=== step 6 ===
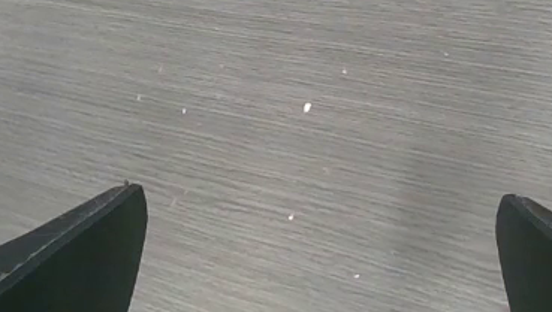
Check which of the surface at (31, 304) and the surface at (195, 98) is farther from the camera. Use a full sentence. When the surface at (31, 304) and the surface at (195, 98) are compared by camera distance, the farther is the surface at (195, 98).
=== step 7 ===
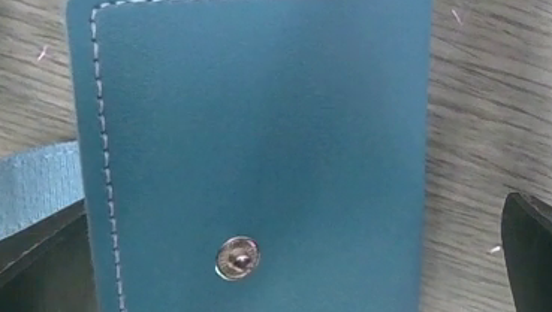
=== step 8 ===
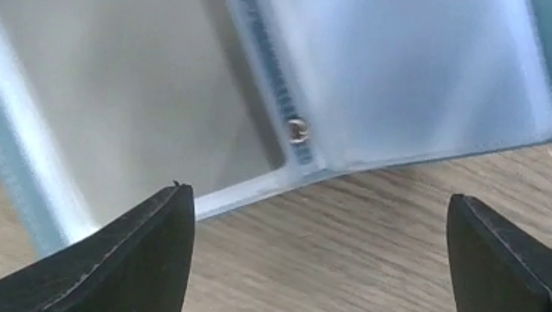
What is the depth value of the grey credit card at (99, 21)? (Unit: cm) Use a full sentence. Looking through the camera, the grey credit card at (99, 21) is about 16.4 cm away.
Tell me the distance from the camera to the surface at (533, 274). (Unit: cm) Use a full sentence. The surface at (533, 274) has a depth from the camera of 9.2 cm.
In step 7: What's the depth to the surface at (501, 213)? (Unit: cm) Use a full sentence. From the lens, the surface at (501, 213) is about 15.0 cm away.
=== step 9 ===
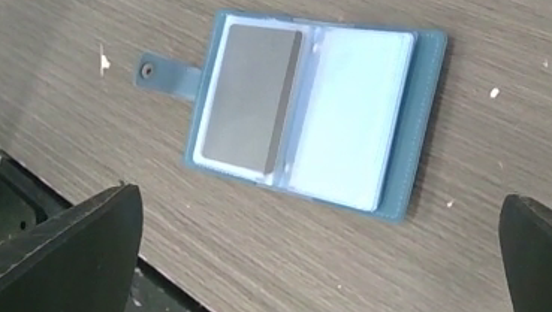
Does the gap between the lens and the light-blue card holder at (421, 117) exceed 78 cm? nope
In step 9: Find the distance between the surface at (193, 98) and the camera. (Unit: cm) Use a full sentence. The z-distance from the camera to the surface at (193, 98) is 41.9 cm.
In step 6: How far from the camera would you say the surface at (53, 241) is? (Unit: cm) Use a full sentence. The estimated depth of the surface at (53, 241) from the camera is 11.2 cm.
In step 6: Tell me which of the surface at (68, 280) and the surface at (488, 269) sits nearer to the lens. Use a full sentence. Of the surface at (68, 280) and the surface at (488, 269), the shallower in depth is the surface at (68, 280).
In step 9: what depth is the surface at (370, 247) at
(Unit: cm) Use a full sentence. Measured from the camera, the surface at (370, 247) is 35.5 cm away.
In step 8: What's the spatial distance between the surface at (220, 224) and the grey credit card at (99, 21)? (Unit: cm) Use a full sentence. The estimated distance from the grey credit card at (99, 21) to the surface at (220, 224) is 6.4 cm.
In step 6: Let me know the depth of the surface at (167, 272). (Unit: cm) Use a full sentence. From where the picture was taken, the surface at (167, 272) is about 39.7 cm away.
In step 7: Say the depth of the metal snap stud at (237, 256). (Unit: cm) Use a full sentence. The metal snap stud at (237, 256) has a depth from the camera of 12.5 cm.
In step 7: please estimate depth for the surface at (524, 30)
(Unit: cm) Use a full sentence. Seen from the camera, the surface at (524, 30) lies at a depth of 13.9 cm.
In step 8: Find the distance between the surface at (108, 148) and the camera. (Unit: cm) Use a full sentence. The depth of the surface at (108, 148) is 17.1 cm.
